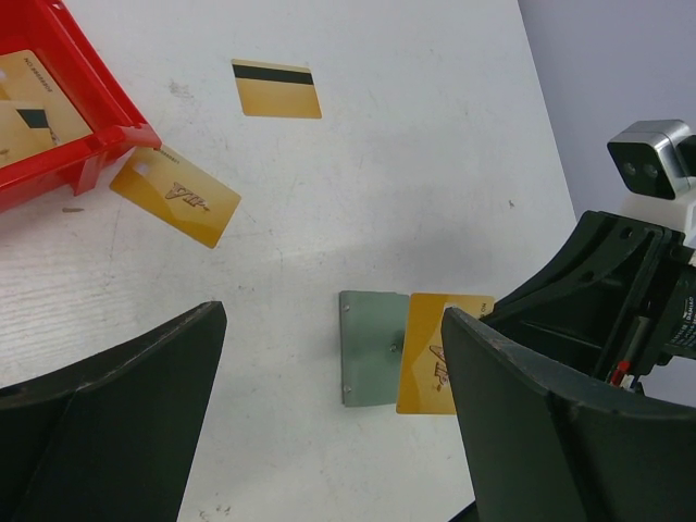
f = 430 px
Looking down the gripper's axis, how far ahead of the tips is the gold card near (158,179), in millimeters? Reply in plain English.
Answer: Counting only the direction the gripper points, the gold card near (158,179) is ahead of the jaw tips by 170 mm.
